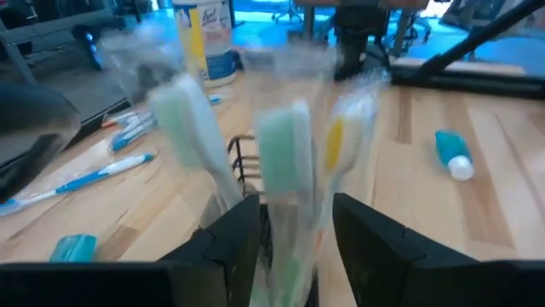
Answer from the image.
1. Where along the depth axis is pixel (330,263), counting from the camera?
About 25.3 centimetres from the camera.
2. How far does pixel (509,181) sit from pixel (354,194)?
About 19.2 centimetres, straight-line.
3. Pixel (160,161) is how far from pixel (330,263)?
It's about 26.7 centimetres.
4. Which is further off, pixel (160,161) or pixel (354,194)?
Pixel (160,161) is deeper.
